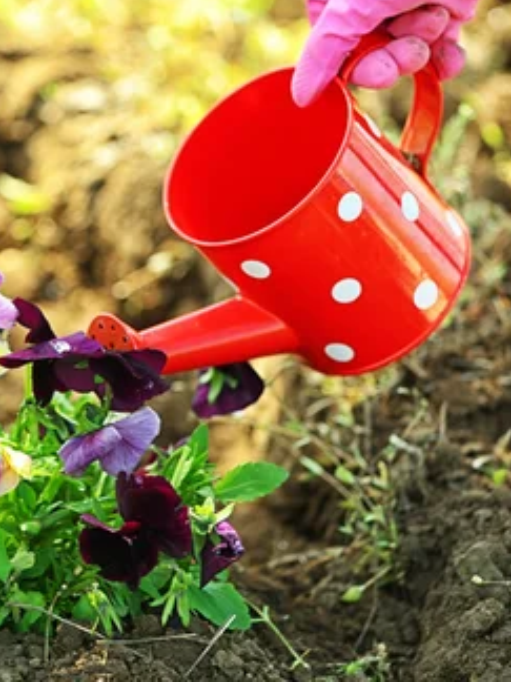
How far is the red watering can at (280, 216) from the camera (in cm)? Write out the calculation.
Edges: (90, 321), (444, 321)
Physical size ~ 17.1 cm
Size in pixels = 444 - 90 = 354 px
Focal length ~ 3260 px
Distance from the camera = focal length * physical size / size in pixels = 3260 * 17.1 / 354 = 157.5 cm
